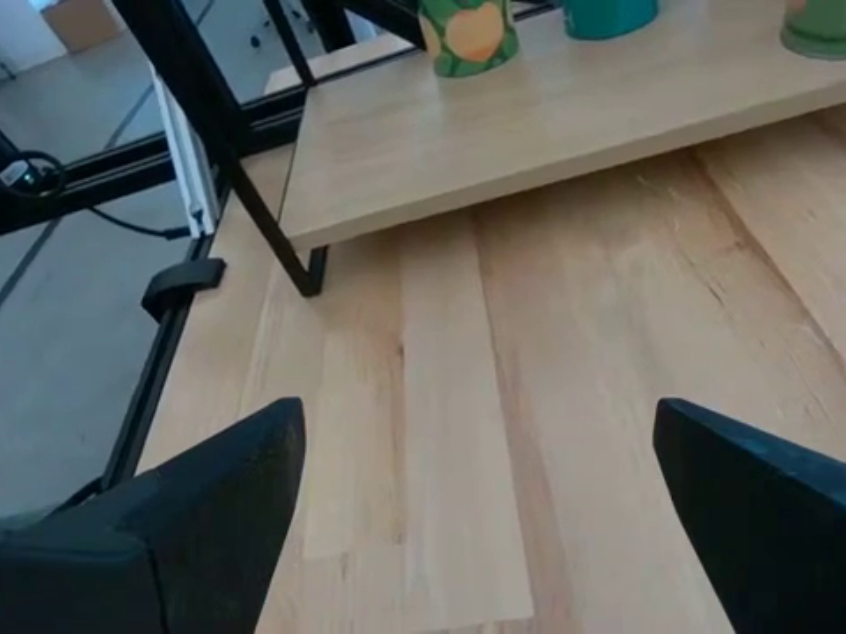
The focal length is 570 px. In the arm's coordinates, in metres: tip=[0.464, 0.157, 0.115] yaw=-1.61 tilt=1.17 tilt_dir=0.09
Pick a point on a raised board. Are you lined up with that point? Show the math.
Raised board: pixel (580, 141)
Where the gripper would land if it went straight down: (573, 626)
Error right in the image ~ 0.047 m
Error up in the image ~ 0.221 m
Image right, in the arm's axes = (cos(yaw), sin(yaw)) = (cos(-1.61), sin(-1.61)) = (-0.039, -0.999)
Image up, in the arm's axes = (-sin(yaw), cos(yaw)) = (0.999, -0.039)
Move = error right * image right + error up * image up = 0.047 * (-0.039, -0.999) + 0.221 * (0.999, -0.039) = (0.219, -0.056) m
Target = tip + move = (0.464, 0.157) + (0.219, -0.056) = (0.683, 0.101) m
Length of the move = sqrt(0.219**2 + (-0.056)**2) = 0.226 m
Lined up (within 0.02 m)? 0.226 >= 0.02, so no
